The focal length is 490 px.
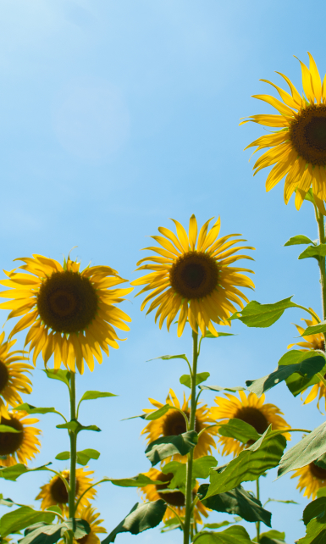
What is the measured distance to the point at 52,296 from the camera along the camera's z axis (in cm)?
468

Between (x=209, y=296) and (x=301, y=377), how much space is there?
2.29 metres

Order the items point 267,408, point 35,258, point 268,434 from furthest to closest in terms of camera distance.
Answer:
point 267,408 → point 35,258 → point 268,434

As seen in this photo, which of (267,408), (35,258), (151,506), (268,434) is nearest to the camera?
(268,434)

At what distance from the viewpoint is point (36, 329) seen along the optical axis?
4.92 meters

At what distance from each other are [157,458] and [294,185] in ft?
7.91

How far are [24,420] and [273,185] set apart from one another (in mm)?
5122

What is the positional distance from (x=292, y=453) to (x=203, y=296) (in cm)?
291

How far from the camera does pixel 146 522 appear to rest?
132 inches

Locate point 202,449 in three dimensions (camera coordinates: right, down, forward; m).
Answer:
(0.49, 2.19, 6.05)

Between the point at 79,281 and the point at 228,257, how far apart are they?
1555 millimetres

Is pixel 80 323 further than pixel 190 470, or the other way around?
pixel 80 323

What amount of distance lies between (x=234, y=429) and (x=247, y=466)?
998mm

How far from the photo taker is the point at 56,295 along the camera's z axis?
469cm

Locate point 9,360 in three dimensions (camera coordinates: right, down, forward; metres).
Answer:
(-2.02, 1.17, 6.49)

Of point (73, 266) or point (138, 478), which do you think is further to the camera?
point (73, 266)

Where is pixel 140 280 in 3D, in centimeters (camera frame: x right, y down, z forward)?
(-23, 9, 503)

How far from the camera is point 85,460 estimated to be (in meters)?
4.11

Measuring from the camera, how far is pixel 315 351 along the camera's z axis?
302 cm

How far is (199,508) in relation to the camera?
6.01 metres

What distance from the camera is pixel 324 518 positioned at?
2.30 metres

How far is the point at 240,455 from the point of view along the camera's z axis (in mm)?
2591

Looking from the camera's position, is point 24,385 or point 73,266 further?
point 24,385
